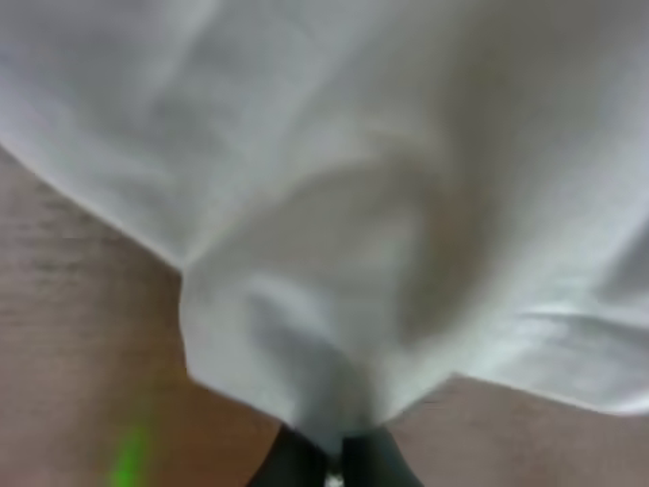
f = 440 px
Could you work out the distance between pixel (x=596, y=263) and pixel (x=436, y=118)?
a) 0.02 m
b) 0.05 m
b
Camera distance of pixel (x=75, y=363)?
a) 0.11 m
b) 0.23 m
a
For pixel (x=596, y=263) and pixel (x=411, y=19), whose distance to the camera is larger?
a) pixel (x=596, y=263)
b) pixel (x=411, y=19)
a
